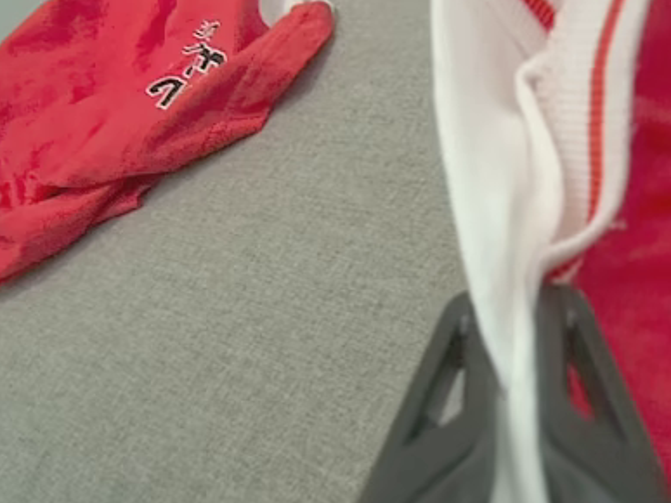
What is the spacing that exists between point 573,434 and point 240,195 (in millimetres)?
285

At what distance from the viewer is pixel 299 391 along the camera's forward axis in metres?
0.262

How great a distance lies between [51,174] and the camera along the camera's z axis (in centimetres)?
41.8

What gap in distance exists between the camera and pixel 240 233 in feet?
1.099

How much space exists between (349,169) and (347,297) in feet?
0.204

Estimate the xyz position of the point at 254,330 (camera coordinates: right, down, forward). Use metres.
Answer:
(-0.026, 0.026, 0.293)

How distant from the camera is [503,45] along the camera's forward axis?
0.385 ft

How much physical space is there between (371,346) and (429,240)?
3.8cm

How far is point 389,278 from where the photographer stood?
0.872 feet

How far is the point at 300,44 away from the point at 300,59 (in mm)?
11

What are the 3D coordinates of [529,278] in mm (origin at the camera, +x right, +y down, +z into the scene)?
(23, 3, 98)

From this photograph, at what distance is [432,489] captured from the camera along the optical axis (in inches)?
2.95

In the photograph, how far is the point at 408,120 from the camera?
12.45 inches

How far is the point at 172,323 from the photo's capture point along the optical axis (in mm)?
326

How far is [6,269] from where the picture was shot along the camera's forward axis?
0.412 meters

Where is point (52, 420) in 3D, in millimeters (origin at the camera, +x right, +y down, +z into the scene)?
(-102, 63, 339)
